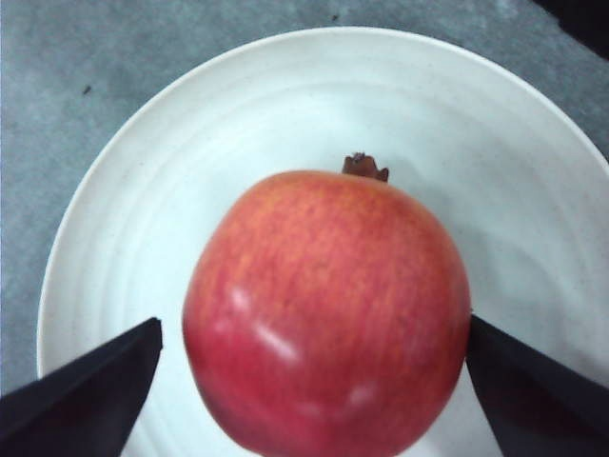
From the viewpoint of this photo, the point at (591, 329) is 13 cm away.
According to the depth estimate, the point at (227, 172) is 17 cm from the camera.
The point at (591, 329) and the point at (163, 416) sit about 14 cm from each other.
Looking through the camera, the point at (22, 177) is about 20 cm away.
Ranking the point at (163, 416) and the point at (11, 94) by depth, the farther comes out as the point at (11, 94).
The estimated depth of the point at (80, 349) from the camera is 16 cm.
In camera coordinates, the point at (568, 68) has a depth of 16 cm.
